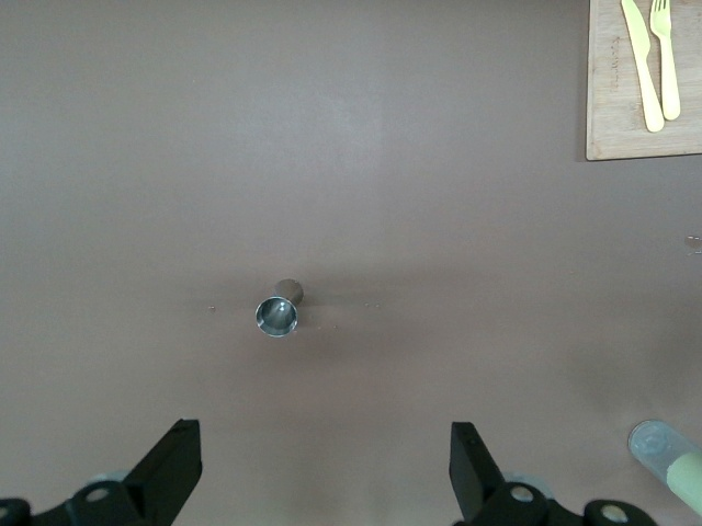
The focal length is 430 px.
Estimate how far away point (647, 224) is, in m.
0.600
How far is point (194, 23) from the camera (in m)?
0.526
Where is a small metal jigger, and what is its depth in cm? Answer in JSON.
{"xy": [276, 315], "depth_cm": 51.3}
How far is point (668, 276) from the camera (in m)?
0.617
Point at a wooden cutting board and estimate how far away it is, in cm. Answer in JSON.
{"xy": [618, 134], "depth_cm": 55.7}
